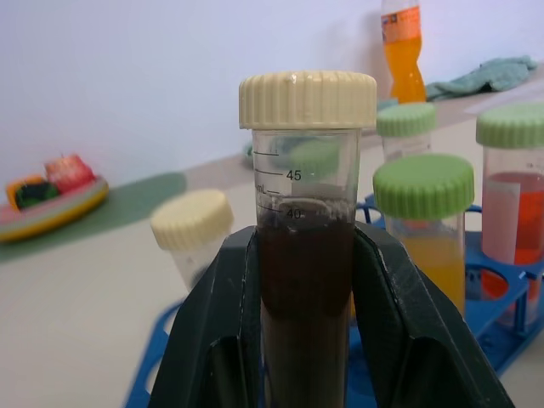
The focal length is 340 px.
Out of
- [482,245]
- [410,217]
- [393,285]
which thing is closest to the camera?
[393,285]

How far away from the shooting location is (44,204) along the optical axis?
0.51m

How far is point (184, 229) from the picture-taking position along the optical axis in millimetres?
135

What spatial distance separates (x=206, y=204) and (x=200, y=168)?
0.51 metres

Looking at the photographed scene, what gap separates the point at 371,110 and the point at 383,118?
0.433ft

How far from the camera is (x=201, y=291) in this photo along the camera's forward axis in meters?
0.07

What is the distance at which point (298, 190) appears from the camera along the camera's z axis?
7.8 centimetres

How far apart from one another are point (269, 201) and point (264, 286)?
2.3 cm

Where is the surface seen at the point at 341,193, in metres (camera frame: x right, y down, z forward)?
(0.016, -0.003, 0.079)

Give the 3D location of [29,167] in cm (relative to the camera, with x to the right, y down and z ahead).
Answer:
(-44.7, -6.9, 61.3)

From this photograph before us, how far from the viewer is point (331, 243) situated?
0.263ft

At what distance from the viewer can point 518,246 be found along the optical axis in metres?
0.16

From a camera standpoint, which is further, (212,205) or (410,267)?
(212,205)

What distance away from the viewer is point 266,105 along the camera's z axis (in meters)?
0.07

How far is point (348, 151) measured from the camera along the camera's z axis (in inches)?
3.05

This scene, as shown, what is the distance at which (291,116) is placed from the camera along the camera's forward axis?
7.1cm

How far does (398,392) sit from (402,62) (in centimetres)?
59.8

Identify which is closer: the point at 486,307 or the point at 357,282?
the point at 357,282

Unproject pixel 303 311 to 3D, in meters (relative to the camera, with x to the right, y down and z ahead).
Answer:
(0.008, 0.027, 0.084)

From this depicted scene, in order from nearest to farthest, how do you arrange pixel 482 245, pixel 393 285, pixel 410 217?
1. pixel 393 285
2. pixel 410 217
3. pixel 482 245

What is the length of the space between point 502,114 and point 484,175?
0.03 m

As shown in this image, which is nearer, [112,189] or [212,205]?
[212,205]

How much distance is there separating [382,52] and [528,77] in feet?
0.90
